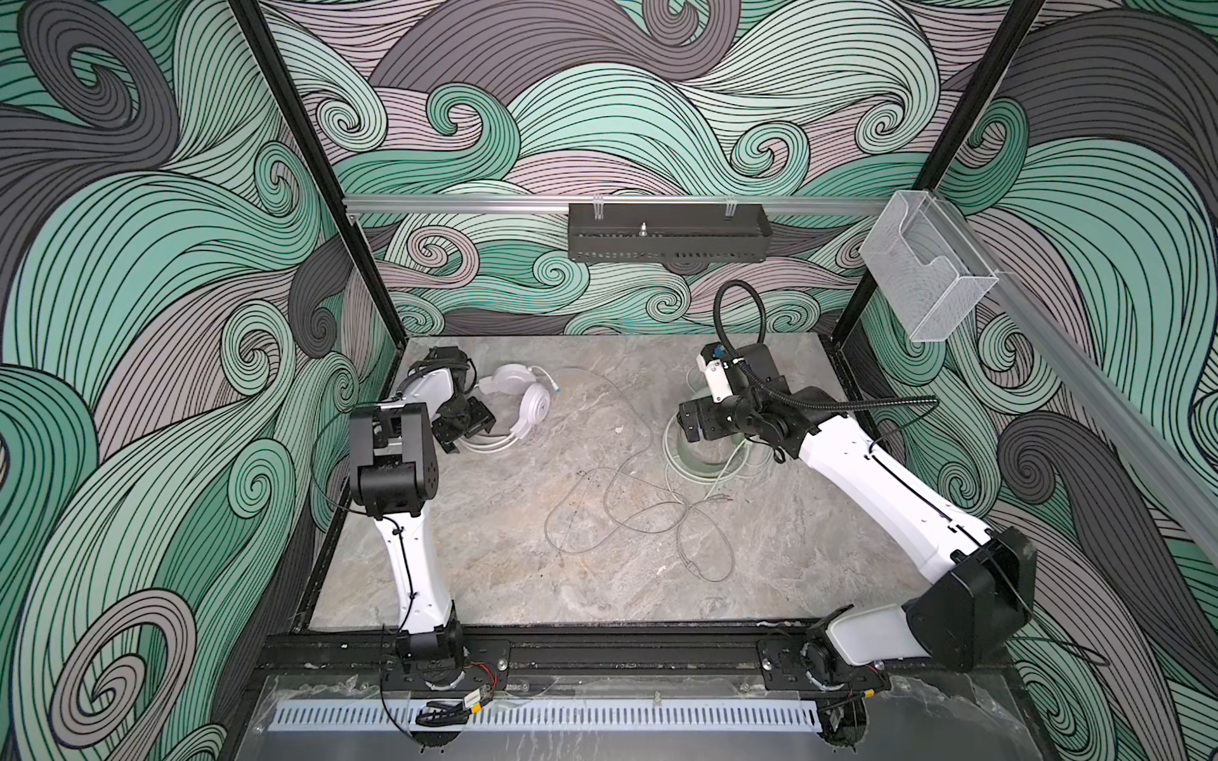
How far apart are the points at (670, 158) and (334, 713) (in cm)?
112.6
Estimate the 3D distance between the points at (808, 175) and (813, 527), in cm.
71.7
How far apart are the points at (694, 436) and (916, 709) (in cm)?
53.7
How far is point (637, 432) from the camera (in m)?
1.06
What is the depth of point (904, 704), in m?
0.72
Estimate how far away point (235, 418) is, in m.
0.72
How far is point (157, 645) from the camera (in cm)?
58.6
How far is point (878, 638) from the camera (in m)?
0.56
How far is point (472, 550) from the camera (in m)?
0.88
